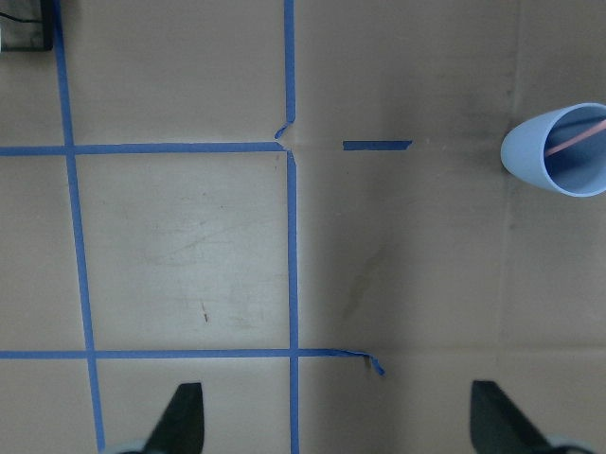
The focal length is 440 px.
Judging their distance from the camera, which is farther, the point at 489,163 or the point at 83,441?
the point at 83,441

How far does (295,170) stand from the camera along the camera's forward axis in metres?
0.476

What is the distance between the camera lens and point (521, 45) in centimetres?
45.2

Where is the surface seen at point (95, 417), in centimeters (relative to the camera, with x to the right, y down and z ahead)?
(-25.8, 23.3, 53.2)

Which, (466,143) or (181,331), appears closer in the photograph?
(466,143)

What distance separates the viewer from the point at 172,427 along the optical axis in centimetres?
11.6

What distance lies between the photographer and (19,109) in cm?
46.4

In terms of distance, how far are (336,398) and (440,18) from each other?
440 mm

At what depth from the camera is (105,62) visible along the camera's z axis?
45.6cm

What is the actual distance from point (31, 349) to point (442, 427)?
501 millimetres

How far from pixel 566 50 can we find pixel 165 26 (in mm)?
416

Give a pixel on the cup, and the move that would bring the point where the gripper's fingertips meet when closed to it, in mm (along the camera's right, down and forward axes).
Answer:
(561, 154), offset (251, -133, 291)

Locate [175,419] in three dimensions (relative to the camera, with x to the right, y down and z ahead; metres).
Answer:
(-0.036, 0.053, 0.119)

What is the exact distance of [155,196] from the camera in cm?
48.2

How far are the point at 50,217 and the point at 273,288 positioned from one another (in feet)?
0.851

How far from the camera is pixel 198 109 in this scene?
0.465 metres

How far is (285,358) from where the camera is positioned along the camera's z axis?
0.517m
